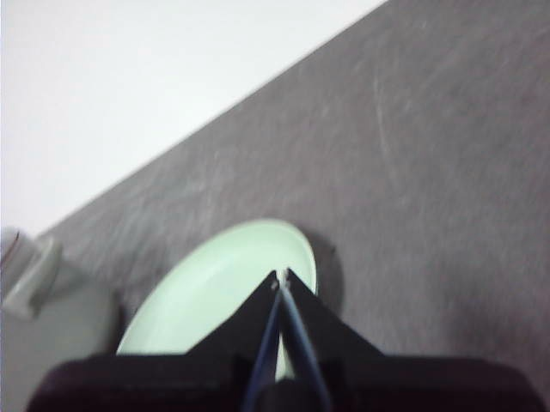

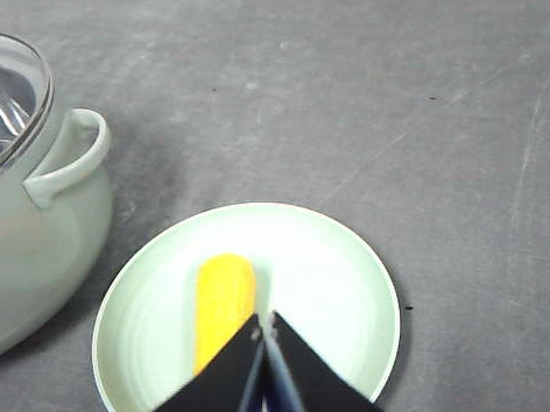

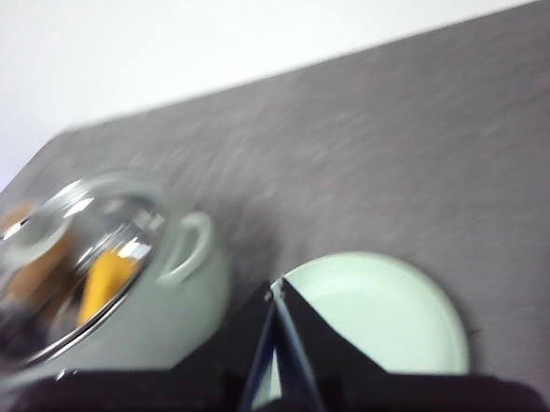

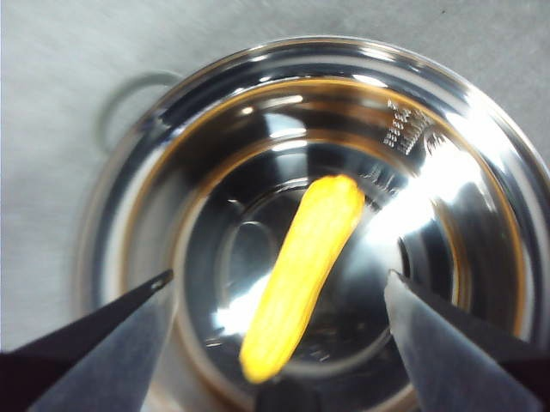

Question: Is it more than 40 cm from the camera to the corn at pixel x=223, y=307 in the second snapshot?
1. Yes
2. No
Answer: 2

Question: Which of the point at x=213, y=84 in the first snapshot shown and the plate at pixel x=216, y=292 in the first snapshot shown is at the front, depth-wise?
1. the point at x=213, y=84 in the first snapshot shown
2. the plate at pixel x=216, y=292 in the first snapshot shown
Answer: 2

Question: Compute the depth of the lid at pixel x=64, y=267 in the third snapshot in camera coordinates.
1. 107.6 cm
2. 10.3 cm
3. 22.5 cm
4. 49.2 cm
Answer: 4

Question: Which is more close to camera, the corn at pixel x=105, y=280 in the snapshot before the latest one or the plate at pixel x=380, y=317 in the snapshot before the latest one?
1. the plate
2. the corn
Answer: 1

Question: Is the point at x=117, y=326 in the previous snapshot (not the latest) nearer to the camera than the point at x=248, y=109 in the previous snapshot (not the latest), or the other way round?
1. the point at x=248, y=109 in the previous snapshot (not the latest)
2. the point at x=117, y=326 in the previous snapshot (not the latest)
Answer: 2

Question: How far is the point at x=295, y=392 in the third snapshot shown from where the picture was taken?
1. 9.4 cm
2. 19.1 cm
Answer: 1

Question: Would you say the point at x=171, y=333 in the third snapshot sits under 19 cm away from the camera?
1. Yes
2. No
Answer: 2

